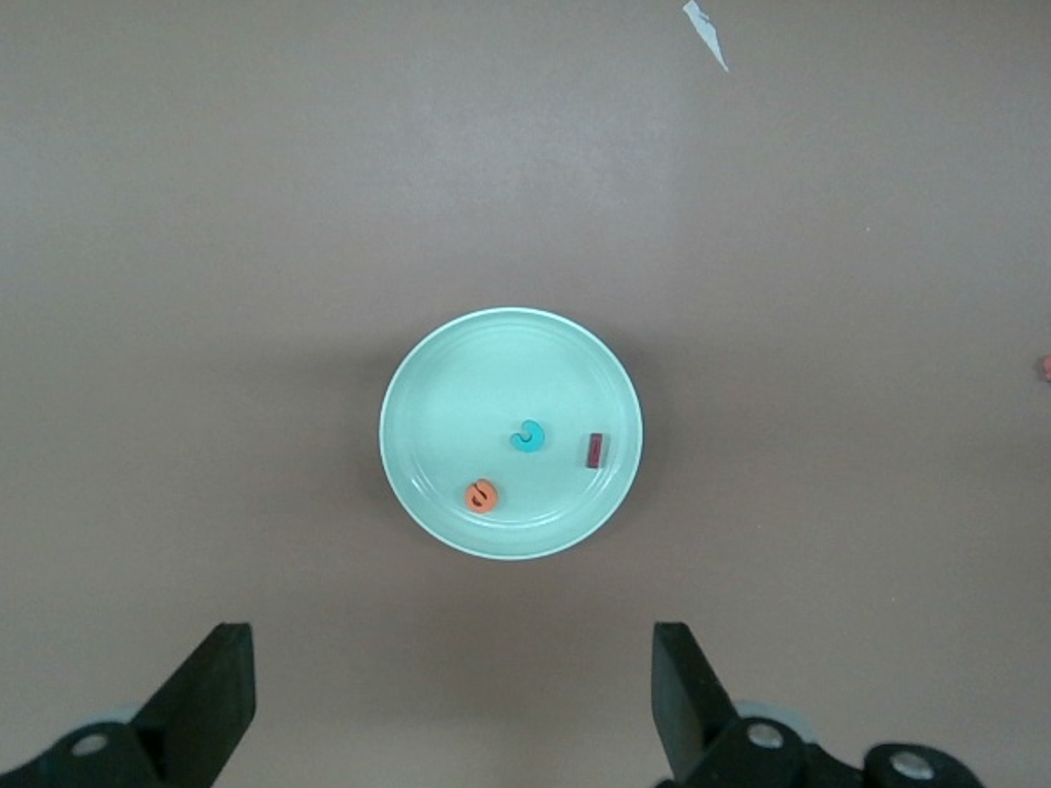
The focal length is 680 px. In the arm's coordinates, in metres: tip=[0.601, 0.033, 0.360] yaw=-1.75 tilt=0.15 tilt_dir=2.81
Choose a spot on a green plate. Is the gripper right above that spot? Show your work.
Green plate: pixel (489, 373)
Where the gripper would land: (494, 351)
Gap right in the picture ≈ -0.004 m
Gap up in the picture ≈ -0.017 m
Picture right, in the arm's axes = (cos(yaw), sin(yaw)) = (cos(-1.75), sin(-1.75)) = (-0.178, -0.984)
Picture up, in the arm's axes = (-sin(yaw), cos(yaw)) = (0.984, -0.178)
Move = gap right × picture right + gap up × picture up = -0.004 × (-0.178, -0.984) + (-0.017) × (0.984, -0.178) = (-0.016, 0.007) m
Target = tip + move = (0.601, 0.033) + (-0.016, 0.007) = (0.585, 0.040) m
Distance to move = √((-0.016)² + 0.007²) = 0.017 m
Lined up (within 0.02 m)? 0.017 < 0.02, so yes
